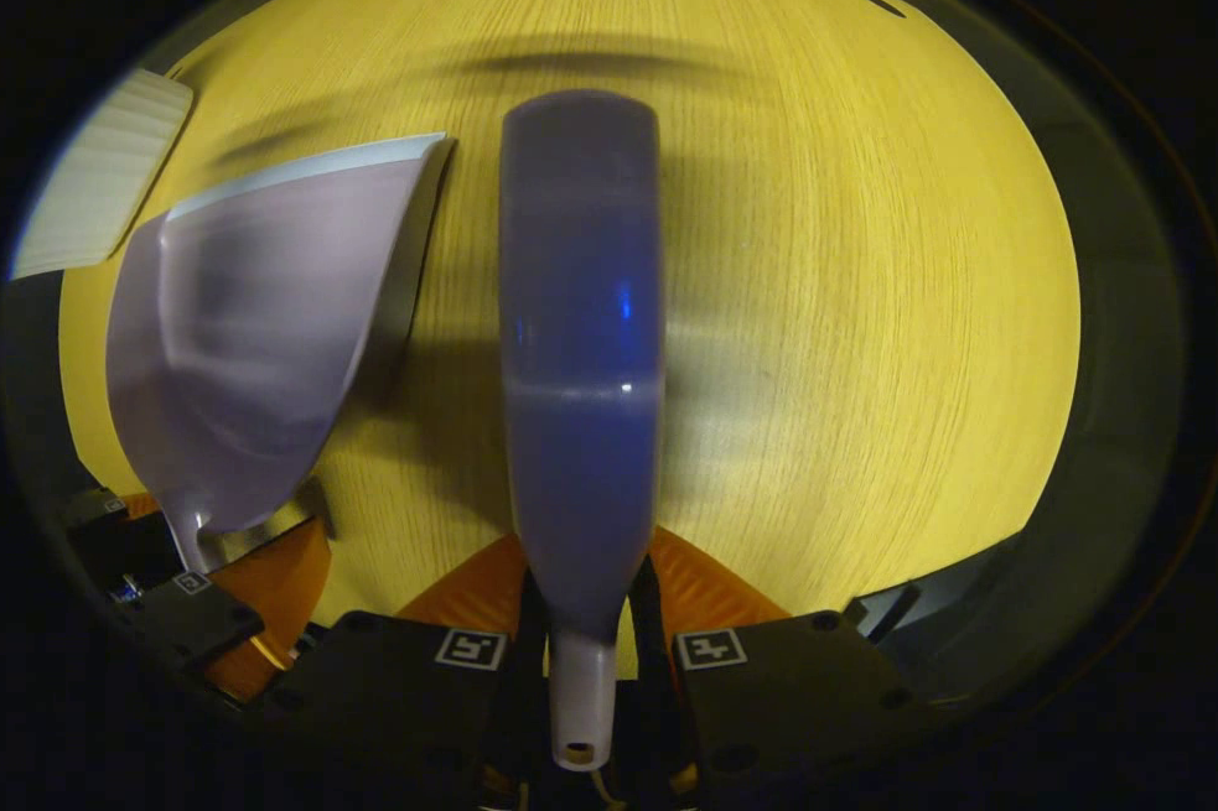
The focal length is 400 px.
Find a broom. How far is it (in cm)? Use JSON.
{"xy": [581, 328], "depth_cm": 7.9}
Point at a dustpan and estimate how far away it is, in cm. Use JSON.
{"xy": [259, 328], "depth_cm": 13.3}
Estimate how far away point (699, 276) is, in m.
0.127
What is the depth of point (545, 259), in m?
0.078
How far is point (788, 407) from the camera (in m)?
0.136
